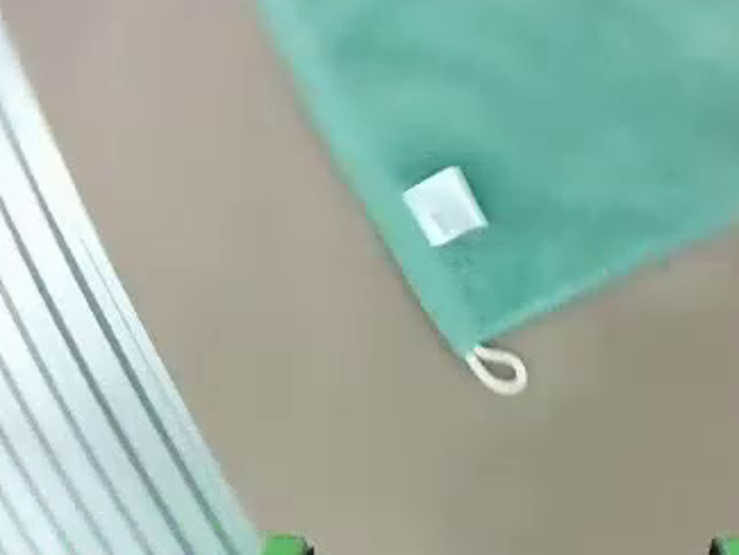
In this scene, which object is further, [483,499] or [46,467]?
[46,467]

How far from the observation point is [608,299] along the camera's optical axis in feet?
1.321

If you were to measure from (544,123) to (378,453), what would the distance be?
186mm

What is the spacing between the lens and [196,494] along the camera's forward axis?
0.574m

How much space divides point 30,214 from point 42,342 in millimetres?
90

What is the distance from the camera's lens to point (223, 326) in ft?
1.350

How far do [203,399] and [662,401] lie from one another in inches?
9.41

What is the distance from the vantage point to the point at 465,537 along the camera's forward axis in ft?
1.397

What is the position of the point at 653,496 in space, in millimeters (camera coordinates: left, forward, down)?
(-153, 418, 118)

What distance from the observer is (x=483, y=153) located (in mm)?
393

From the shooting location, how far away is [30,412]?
57.0cm

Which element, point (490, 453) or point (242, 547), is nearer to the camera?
point (490, 453)

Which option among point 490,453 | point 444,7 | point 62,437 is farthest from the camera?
point 62,437

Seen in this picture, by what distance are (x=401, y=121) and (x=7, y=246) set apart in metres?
0.319

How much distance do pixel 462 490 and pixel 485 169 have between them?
0.166 metres

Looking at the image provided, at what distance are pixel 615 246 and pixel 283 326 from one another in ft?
0.556

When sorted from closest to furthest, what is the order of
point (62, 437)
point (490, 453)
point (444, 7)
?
point (444, 7)
point (490, 453)
point (62, 437)

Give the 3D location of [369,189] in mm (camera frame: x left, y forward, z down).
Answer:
(0, 398, -42)

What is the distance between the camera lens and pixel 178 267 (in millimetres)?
407

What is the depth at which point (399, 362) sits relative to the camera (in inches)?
16.19

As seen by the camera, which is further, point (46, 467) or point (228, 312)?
point (46, 467)

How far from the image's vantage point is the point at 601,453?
415mm

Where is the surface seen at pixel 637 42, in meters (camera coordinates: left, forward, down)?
(-0.128, 0.381, -0.118)
